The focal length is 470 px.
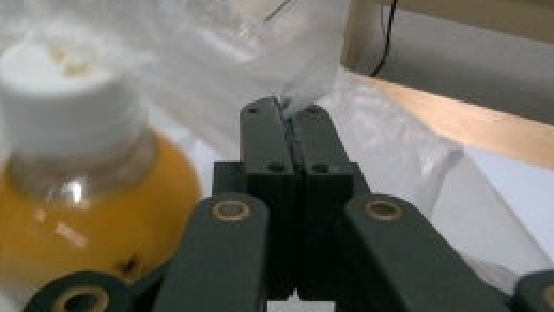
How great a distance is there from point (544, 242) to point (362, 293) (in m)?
0.26

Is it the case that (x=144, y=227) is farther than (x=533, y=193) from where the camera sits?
No

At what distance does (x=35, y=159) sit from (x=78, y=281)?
0.06m

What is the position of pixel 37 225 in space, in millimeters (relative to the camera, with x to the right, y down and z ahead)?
(-56, 16, 106)

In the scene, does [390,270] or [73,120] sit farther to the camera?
[73,120]

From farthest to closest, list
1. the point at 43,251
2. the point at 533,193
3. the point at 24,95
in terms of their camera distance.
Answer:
the point at 533,193
the point at 43,251
the point at 24,95

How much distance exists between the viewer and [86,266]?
10.3cm

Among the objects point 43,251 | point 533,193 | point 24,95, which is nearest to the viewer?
point 24,95

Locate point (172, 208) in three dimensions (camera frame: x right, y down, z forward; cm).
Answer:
(-2.5, 1.2, 10.9)

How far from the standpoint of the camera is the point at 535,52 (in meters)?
2.04

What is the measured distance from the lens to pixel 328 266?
86 millimetres

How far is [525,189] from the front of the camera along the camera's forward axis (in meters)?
0.33

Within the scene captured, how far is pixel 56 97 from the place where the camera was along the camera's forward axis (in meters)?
0.08

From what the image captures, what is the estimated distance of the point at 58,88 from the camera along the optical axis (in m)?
0.08

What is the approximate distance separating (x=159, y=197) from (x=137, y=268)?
1.7 centimetres

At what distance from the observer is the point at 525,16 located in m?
1.31

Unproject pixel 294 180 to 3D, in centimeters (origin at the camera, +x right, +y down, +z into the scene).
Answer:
(0.3, 0.4, 8.2)

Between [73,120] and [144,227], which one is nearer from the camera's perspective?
[73,120]

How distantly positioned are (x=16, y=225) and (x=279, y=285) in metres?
0.07

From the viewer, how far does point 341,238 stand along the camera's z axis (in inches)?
3.02

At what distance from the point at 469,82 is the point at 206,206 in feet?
6.30

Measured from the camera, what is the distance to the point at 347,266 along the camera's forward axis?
0.08 metres
